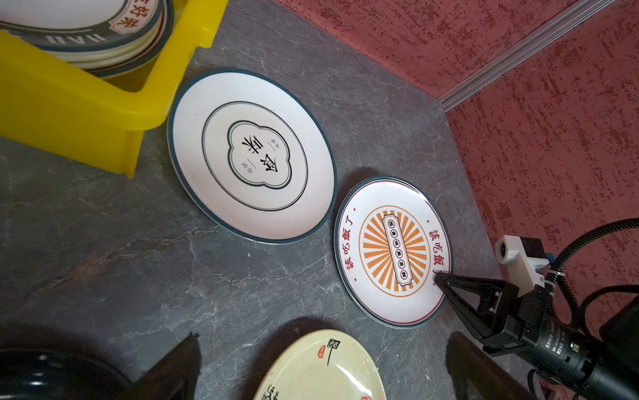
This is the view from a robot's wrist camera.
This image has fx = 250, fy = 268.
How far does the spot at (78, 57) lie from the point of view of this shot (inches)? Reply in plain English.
In this image, the depth of the spot at (78, 57) is roughly 6.6 in.
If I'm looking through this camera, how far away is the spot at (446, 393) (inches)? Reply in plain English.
The spot at (446, 393) lies at roughly 13.0 in from the camera.
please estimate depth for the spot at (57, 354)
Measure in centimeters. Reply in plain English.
From the viewpoint of this photo, the spot at (57, 354) is 13.2 cm away.
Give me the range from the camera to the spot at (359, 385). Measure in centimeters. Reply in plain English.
The estimated depth of the spot at (359, 385) from the camera is 24.6 cm.
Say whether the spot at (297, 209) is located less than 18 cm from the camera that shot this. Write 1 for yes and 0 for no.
0
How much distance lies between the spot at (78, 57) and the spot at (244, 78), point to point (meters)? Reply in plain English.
Measured in 3D, the distance from the spot at (78, 57) to the spot at (244, 78) is 0.136 m.
